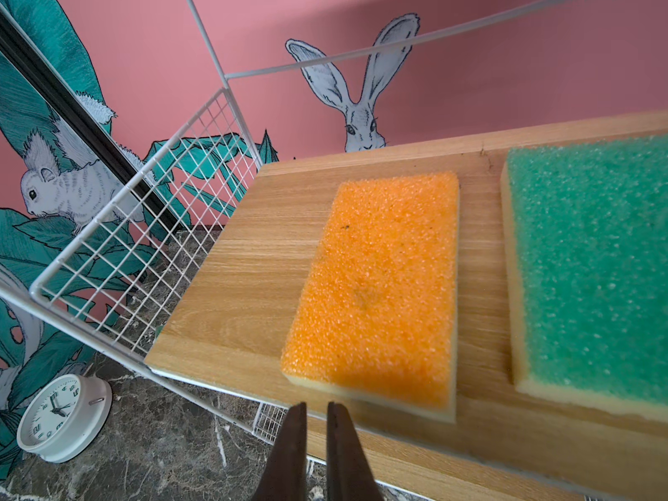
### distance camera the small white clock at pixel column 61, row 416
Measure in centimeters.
~38.7 centimeters

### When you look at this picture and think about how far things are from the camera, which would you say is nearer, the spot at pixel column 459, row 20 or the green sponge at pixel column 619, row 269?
The green sponge at pixel column 619, row 269

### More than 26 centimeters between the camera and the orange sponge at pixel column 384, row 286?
No

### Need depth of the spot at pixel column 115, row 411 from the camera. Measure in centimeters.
~42.1 centimeters

